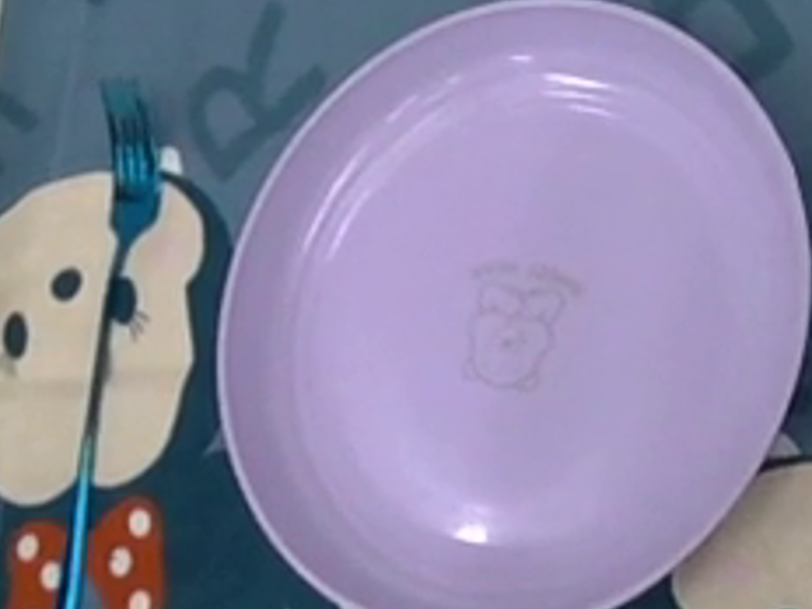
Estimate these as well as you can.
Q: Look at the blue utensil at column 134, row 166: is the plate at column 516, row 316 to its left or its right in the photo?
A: right
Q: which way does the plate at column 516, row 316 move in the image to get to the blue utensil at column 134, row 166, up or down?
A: up
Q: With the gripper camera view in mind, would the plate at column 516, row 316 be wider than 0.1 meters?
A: Yep.
